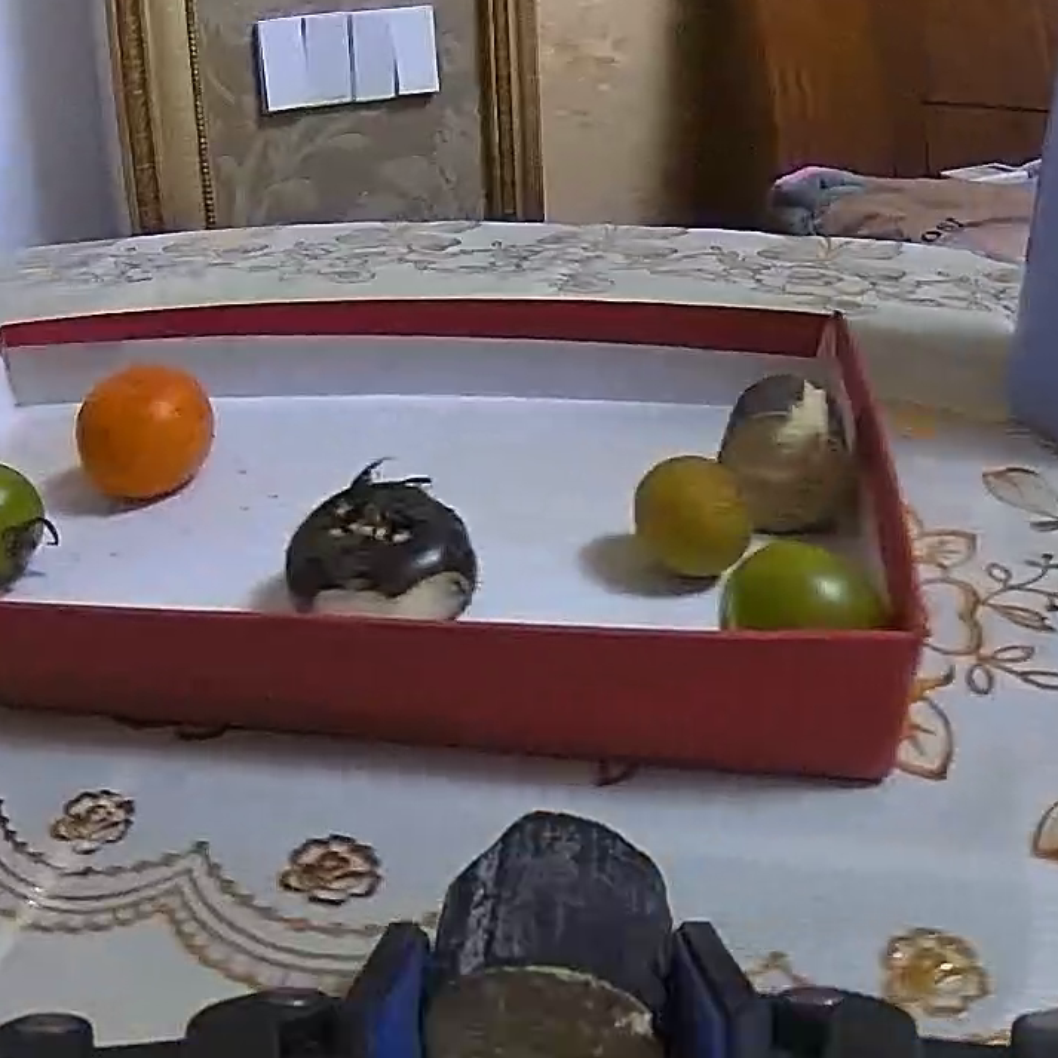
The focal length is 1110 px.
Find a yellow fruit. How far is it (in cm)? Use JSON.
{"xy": [690, 505], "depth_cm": 25.0}
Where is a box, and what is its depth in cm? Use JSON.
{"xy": [533, 411], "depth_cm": 34.7}
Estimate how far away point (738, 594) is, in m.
0.214
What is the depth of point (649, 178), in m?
1.141
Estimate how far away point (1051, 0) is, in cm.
119.6
